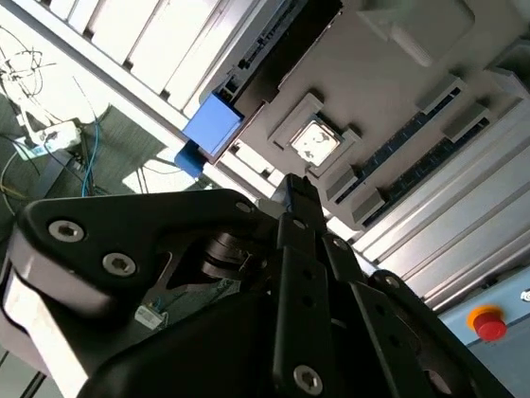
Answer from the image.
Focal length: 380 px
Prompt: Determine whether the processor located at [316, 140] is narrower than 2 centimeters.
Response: no

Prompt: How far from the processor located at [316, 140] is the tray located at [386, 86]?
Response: Around 7.3 centimeters.

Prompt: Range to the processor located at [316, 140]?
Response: Its depth is about 33.4 centimeters.

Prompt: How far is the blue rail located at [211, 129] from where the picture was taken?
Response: That's 19.2 centimeters.

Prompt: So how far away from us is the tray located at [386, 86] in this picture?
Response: It's 31.6 centimeters away.

